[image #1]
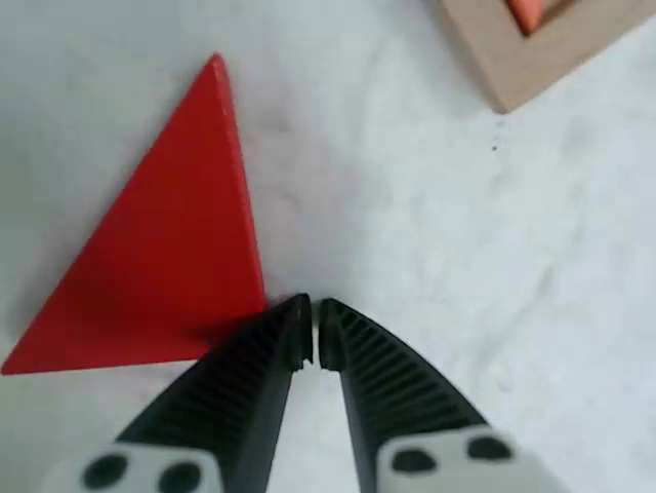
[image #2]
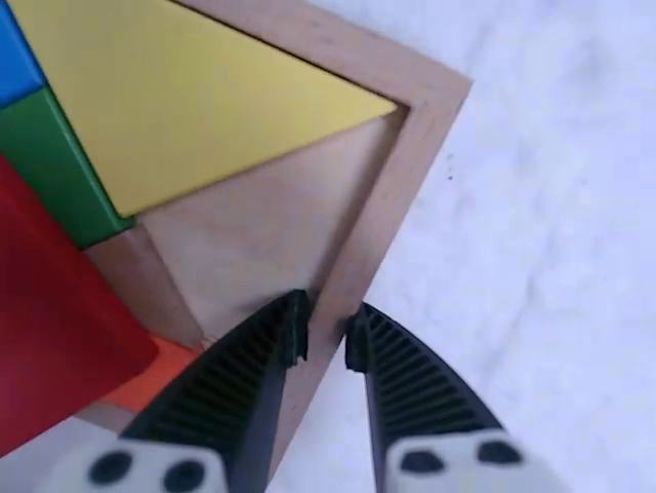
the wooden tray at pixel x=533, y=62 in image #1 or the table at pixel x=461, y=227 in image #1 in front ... the wooden tray
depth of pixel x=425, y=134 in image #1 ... 12 cm
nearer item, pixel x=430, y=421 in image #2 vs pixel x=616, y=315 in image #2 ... pixel x=430, y=421 in image #2
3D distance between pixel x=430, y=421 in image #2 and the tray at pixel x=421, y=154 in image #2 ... 6 cm
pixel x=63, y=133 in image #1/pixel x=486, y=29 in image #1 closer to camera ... pixel x=486, y=29 in image #1
